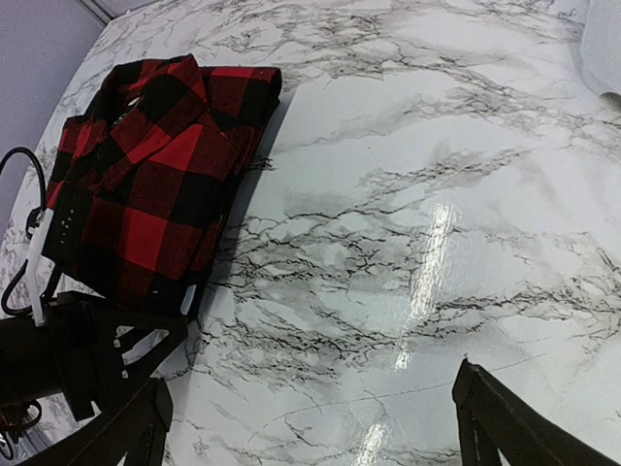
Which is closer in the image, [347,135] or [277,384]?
[277,384]

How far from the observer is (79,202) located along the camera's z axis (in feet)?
0.593

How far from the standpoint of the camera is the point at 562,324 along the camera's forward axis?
0.533 ft

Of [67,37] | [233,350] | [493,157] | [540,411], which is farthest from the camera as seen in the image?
[67,37]

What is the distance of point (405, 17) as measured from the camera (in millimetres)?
273

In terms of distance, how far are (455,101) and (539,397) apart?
0.221 meters

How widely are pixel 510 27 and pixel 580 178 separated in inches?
6.30

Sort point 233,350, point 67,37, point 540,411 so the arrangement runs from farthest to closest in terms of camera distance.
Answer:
point 67,37 > point 233,350 > point 540,411

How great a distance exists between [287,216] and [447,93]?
16.2cm

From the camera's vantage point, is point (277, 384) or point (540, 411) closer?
point (540, 411)

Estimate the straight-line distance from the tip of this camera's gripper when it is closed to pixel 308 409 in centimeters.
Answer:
13.0

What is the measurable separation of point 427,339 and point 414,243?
63 millimetres

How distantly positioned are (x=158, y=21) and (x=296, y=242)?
469mm

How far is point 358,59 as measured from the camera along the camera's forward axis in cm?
27.4

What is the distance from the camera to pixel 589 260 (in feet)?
0.542

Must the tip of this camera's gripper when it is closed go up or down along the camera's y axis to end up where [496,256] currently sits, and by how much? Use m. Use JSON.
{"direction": "up", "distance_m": 0.035}

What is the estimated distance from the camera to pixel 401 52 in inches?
10.30

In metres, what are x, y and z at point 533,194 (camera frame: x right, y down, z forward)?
(0.159, -0.025, 0.192)

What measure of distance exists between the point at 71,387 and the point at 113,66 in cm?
51.1

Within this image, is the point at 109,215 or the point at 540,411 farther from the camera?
the point at 109,215

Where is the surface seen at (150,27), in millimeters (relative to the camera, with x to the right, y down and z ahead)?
(-253, -337, 446)

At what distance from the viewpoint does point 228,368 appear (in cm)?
23.2

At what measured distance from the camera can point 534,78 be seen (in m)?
0.212

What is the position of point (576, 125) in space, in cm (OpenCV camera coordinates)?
(21.2, -8.1, 19.0)

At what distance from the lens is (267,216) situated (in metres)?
0.258

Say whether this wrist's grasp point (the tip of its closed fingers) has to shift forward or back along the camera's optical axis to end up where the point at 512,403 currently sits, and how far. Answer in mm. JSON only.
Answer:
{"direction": "back", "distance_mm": 27}

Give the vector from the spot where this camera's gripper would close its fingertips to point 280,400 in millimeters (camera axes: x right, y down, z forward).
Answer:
(-16, 66, 118)
